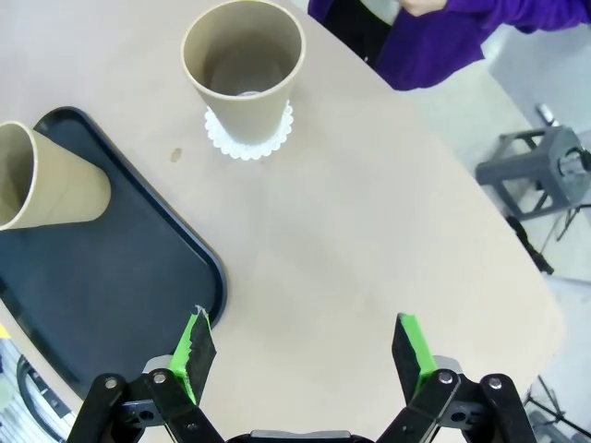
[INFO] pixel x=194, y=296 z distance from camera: 34.3 centimeters
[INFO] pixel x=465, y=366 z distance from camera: 38.0 centimeters
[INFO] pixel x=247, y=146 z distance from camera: 35.3 centimeters
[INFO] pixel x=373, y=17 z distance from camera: 50.6 centimeters
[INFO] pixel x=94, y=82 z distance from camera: 33.6 centimeters
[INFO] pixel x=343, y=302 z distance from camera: 36.5 centimeters
